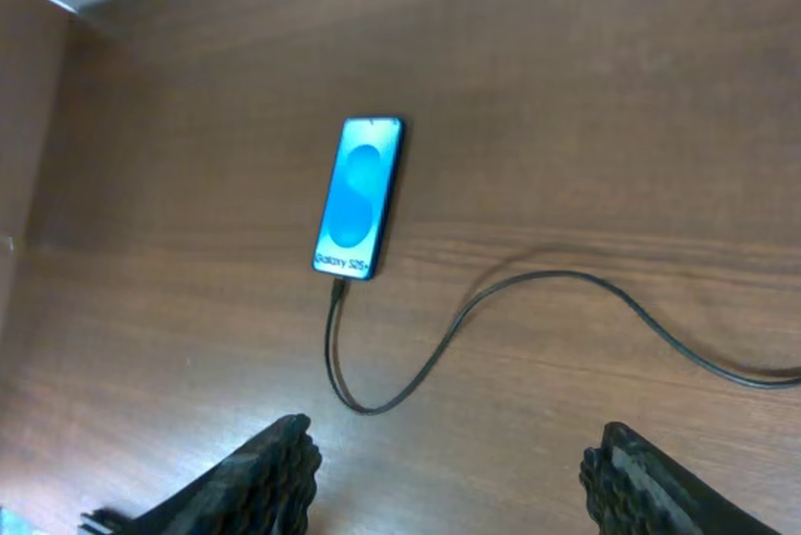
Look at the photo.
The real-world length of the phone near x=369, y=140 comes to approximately 158 mm.
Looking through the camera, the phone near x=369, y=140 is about 476 mm away.
